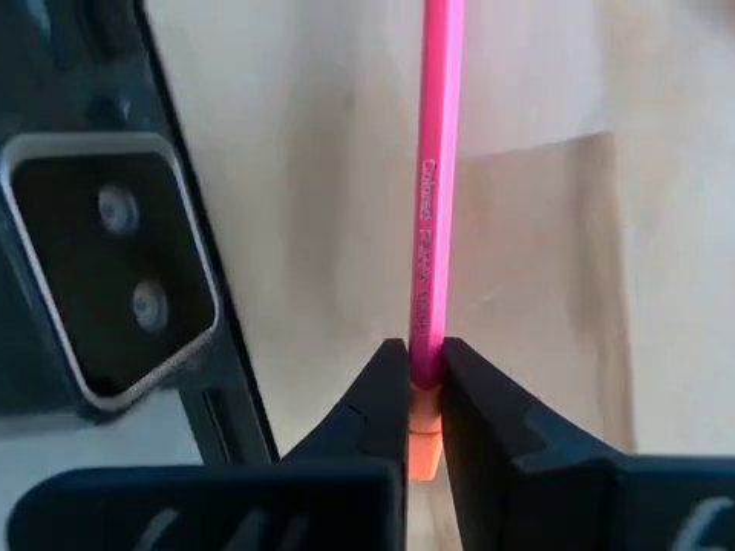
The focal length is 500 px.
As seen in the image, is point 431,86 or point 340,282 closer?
point 431,86

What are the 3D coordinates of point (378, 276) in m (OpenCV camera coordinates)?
(0.003, 0.000, 0.120)

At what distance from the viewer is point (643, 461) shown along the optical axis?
0.119 feet

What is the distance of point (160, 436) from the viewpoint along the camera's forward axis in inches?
5.47

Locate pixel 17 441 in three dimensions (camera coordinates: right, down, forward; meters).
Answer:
(-0.102, 0.048, 0.146)

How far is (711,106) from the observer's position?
103 mm

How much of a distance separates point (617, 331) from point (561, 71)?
0.06 m

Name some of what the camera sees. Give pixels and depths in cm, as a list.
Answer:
- pink pencil (432, 169): 9.3 cm

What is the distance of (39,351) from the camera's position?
7.3 cm

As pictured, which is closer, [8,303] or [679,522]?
[679,522]

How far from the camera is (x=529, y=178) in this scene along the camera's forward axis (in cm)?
11.0

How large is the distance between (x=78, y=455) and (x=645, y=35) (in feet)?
0.59

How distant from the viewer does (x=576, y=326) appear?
0.388ft

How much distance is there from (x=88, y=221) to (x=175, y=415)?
0.07 meters

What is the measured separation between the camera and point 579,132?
0.11 meters

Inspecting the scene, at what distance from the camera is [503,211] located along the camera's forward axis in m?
0.11

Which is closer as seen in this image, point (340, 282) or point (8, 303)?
point (8, 303)
